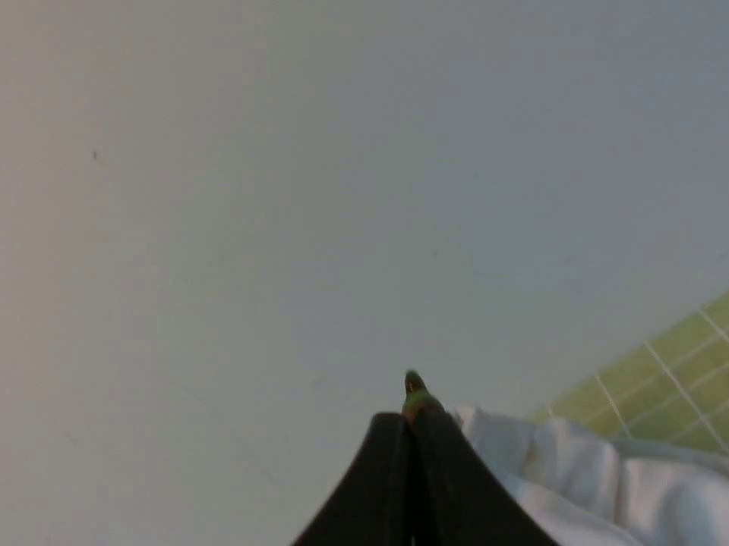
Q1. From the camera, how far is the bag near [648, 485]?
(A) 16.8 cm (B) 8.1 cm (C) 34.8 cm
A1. C

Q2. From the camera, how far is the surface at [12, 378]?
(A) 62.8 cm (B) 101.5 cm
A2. A

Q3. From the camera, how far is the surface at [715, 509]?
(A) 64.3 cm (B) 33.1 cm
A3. B

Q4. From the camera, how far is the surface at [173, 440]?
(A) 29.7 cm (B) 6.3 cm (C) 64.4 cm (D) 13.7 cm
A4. C

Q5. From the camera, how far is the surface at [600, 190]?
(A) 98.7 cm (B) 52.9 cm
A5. B

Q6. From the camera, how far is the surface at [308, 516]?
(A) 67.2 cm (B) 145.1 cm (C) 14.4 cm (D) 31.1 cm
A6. A

